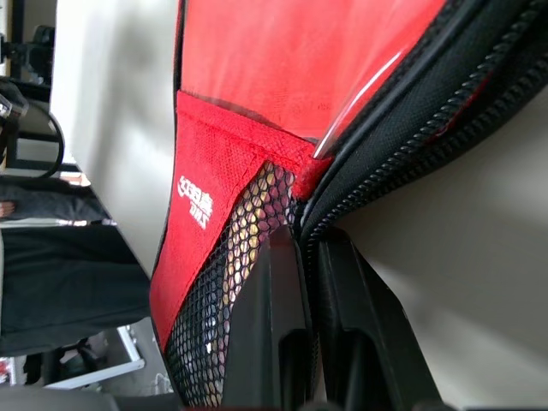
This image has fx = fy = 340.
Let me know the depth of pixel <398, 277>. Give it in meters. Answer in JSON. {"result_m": 0.091}
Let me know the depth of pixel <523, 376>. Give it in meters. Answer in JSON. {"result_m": 0.076}
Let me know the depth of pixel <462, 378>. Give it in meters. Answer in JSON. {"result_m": 0.084}
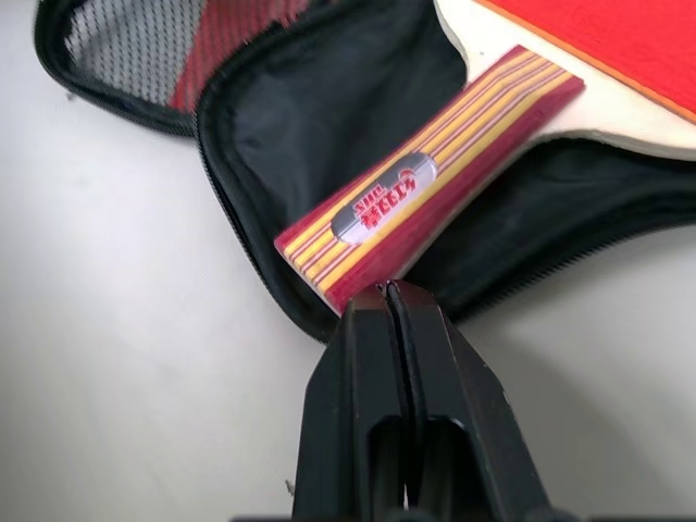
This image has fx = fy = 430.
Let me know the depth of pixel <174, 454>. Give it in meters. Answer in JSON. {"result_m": 0.122}
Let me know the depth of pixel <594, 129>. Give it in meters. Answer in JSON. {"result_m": 0.120}
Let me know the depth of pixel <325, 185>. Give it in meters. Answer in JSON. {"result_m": 0.133}
